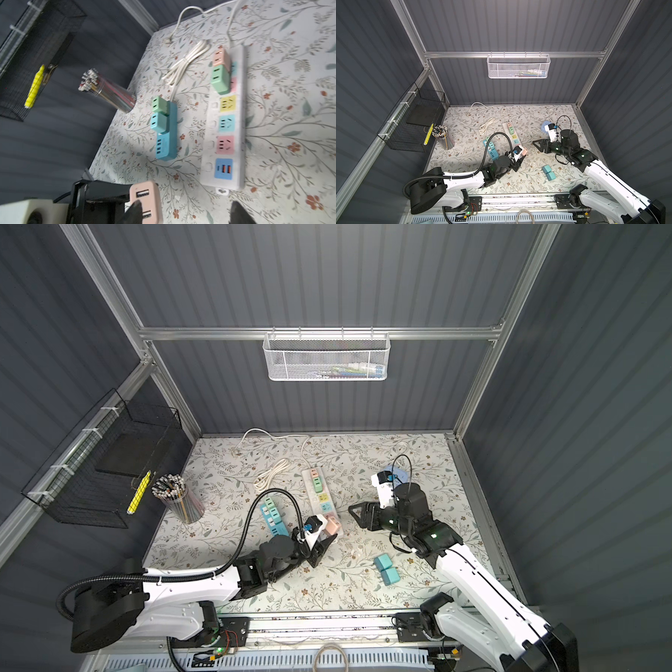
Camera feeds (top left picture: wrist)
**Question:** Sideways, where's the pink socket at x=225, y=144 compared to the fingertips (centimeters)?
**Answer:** Right 7.8 cm

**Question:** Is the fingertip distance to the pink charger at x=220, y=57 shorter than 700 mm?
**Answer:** Yes

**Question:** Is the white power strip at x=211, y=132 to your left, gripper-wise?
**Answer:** No

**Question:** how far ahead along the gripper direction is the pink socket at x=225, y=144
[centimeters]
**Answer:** 17.7 cm

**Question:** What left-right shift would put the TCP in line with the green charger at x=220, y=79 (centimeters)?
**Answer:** Right 7.1 cm

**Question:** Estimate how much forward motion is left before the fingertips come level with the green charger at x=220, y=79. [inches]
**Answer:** 9.3 in

